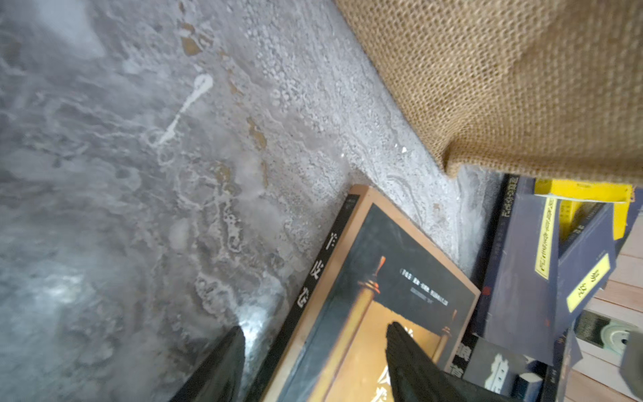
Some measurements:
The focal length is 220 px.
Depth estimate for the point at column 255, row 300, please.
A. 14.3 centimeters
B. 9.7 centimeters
B. 9.7 centimeters
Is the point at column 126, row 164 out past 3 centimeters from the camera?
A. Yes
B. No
A. Yes
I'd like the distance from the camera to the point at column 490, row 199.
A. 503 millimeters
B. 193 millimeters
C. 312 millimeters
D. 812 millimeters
B. 193 millimeters
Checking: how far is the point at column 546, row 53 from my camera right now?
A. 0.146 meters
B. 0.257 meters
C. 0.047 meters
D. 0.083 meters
D. 0.083 meters
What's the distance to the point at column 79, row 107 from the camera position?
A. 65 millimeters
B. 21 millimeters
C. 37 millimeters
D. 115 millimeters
A. 65 millimeters
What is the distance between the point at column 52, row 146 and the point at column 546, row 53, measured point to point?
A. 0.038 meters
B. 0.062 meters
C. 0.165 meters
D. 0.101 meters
C. 0.165 meters
